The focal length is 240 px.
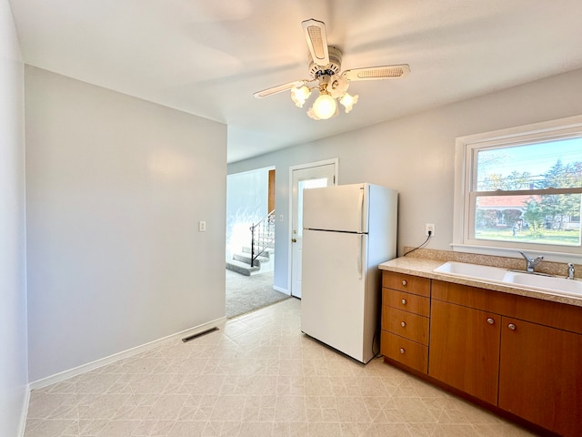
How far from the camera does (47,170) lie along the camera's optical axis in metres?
1.82

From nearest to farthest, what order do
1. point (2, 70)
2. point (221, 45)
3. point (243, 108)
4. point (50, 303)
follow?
point (2, 70) → point (221, 45) → point (50, 303) → point (243, 108)

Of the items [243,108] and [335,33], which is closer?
[335,33]

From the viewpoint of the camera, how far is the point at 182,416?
1604mm

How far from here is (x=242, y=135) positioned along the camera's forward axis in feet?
11.1

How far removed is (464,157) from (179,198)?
109 inches

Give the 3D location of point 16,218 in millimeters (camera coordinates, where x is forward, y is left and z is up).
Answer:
(1483, 1664, 3)

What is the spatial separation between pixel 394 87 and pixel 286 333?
2599 millimetres

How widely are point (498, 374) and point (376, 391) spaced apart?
0.81 meters

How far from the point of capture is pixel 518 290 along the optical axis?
1.49 m

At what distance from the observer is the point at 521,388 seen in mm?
1510

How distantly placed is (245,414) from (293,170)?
302cm

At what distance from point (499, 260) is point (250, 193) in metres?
5.79

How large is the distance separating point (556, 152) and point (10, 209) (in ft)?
11.8

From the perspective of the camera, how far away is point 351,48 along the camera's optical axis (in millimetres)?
1547

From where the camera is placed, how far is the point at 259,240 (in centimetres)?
628

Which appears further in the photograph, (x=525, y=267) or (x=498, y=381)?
(x=525, y=267)

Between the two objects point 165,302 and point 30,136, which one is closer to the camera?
point 30,136

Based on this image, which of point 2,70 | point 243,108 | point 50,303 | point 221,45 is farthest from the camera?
point 243,108

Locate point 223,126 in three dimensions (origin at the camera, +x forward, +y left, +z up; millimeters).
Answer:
(2879, 798, 1087)

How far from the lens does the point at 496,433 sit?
1.52 metres

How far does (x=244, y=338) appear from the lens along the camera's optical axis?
8.52 feet

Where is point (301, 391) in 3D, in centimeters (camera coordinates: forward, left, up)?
(185, -8, -130)
